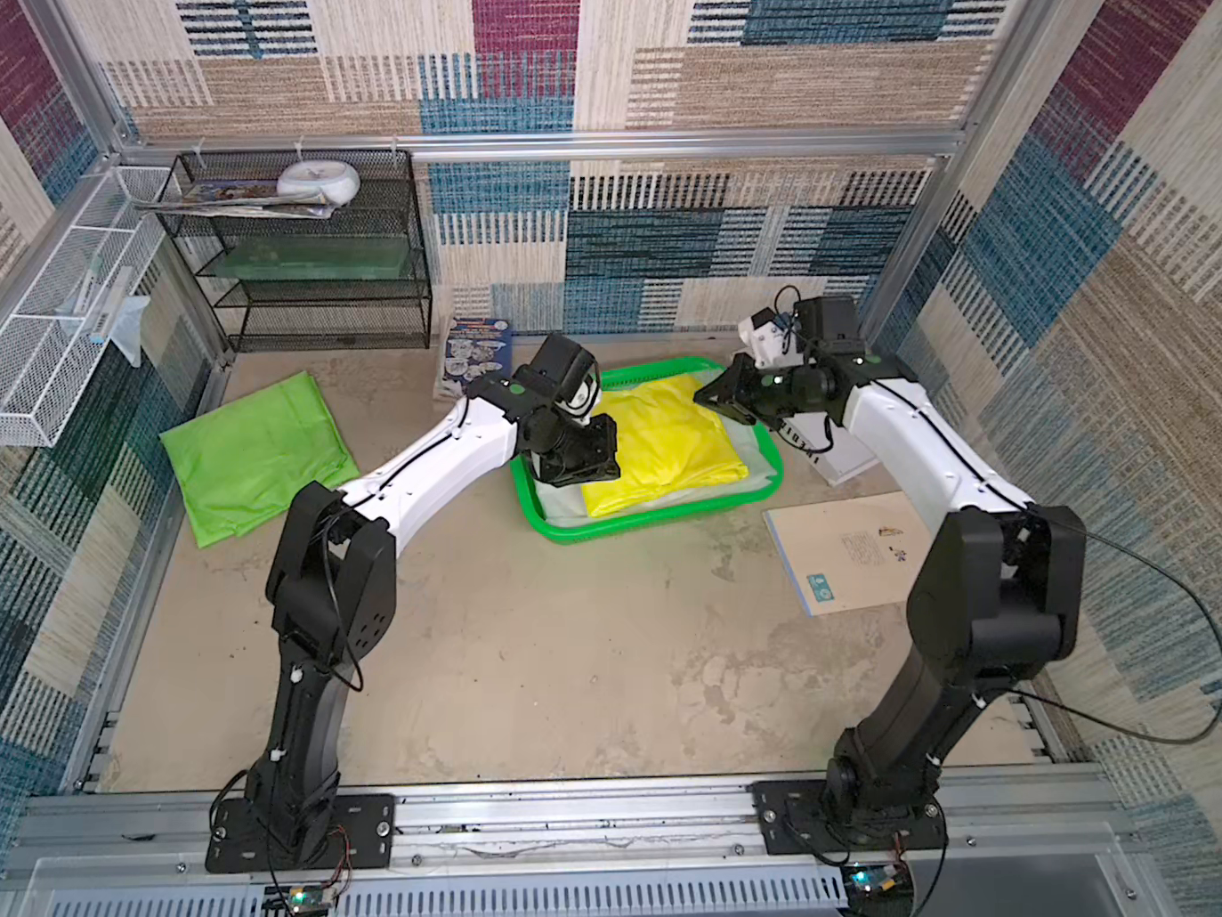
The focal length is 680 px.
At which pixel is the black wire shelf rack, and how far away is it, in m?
(312, 249), 1.084 m
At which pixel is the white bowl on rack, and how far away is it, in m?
(335, 182), 0.901 m
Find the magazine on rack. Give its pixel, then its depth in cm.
(221, 198), 93.9 cm
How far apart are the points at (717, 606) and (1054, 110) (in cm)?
74.5
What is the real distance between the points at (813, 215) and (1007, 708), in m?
0.736
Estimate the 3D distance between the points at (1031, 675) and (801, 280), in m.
0.806
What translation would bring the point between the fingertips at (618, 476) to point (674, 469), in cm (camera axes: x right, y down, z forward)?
8.5, -0.4, 5.2
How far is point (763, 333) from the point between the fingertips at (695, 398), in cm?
12.1
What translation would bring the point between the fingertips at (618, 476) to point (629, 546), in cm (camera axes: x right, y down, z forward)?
3.0, 10.9, 9.0
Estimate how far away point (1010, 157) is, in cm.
90.0
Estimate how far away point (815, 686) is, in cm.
84.4
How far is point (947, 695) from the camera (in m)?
0.536
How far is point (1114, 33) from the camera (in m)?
0.739
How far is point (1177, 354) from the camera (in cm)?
67.6
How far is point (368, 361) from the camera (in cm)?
119.8
